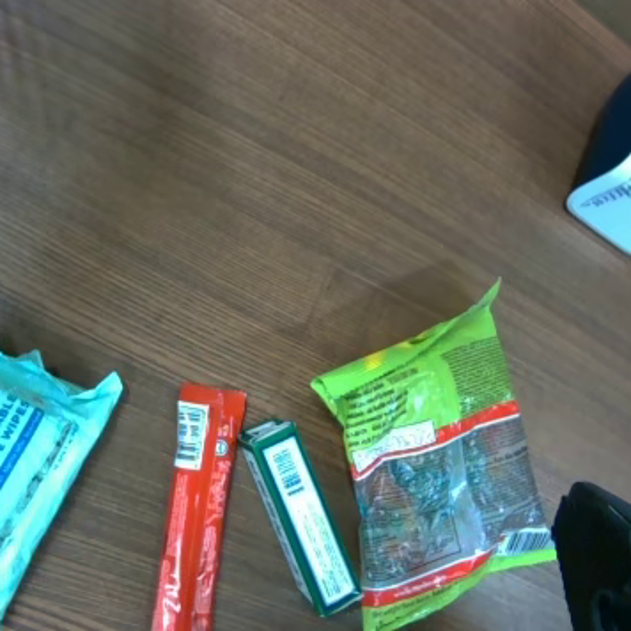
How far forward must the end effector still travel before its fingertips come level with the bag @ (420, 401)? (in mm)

182 mm

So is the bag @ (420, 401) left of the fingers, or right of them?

right

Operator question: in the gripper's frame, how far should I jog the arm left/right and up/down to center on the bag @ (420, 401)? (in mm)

78 mm right / 104 mm down

